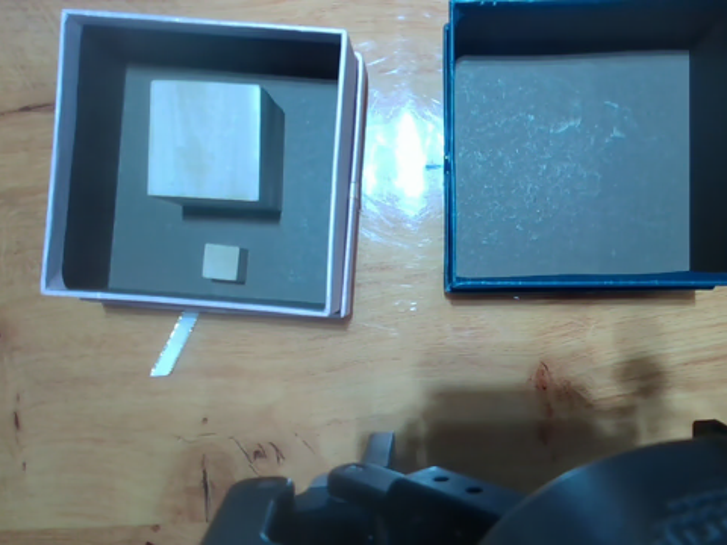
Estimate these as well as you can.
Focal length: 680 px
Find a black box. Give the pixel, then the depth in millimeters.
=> [723, 152], 351 mm
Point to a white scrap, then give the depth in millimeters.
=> [173, 347], 436 mm
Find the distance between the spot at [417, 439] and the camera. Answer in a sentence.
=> Along the camera's viewing axis, the spot at [417, 439] is 424 mm out.
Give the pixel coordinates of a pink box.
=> [58, 183]
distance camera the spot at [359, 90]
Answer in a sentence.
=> The z-distance from the camera to the spot at [359, 90] is 395 mm.
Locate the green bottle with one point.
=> This photo doesn't show any green bottle.
